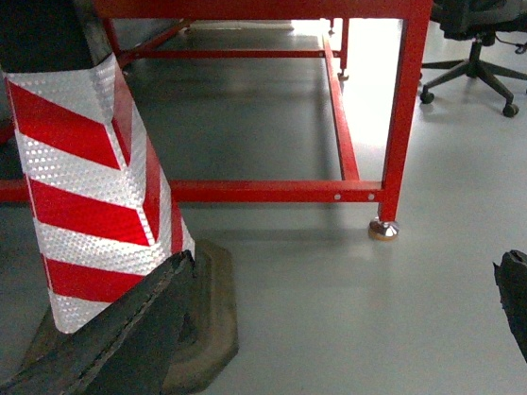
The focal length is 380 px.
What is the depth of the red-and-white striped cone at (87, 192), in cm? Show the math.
Actual span ≈ 20.1 cm
Edges: (32, 204), (165, 176)
Span in pixels = √((165 − 32)² + (204 − 176)²) = 136 px
Depth = focal length × actual span / span in pixels = 380 × 20.1 / 136 = 56.2 cm
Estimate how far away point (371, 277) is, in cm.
85.7
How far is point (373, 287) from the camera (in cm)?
83.4
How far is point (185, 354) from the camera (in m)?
0.663
